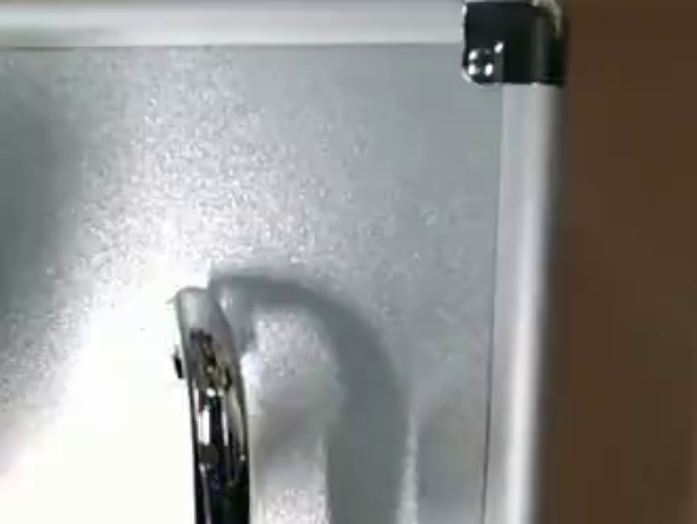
Query: How far does the chrome carry handle at <203, 421> lie from the point of view of this shot? I need it in inches.
Result: I'd estimate 6.8 in.
Query: depth from camera for the spot at pixel <140, 138>
I need it in inches.
Result: Roughly 7.3 in.
Query: Which one's further back, the spot at pixel <619, 326> or the spot at pixel <159, 421>?
Result: The spot at pixel <619, 326> is the more distant one.
Query: What's the 3D distance the chrome carry handle at <203, 421> to the spot at pixel <106, 13>? I need it in inches.
Result: Around 3.7 in.
Query: At what distance from the camera does the spot at pixel <106, 13> appear? I need it in inches.
Result: Maybe 7.2 in.
Query: What's the camera's distance to the spot at pixel <360, 470>? I need it in inches.
Result: 7.6 in from the camera.
